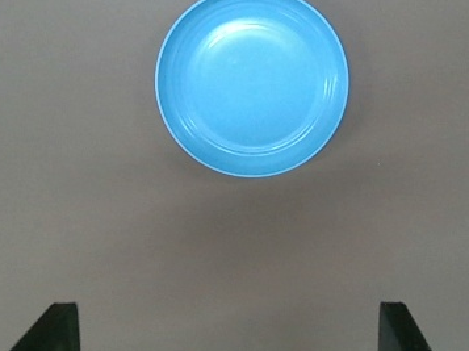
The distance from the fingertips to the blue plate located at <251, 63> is 38.8 cm.
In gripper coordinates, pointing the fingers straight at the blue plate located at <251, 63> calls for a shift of 0.2 cm left and 9.0 cm up.
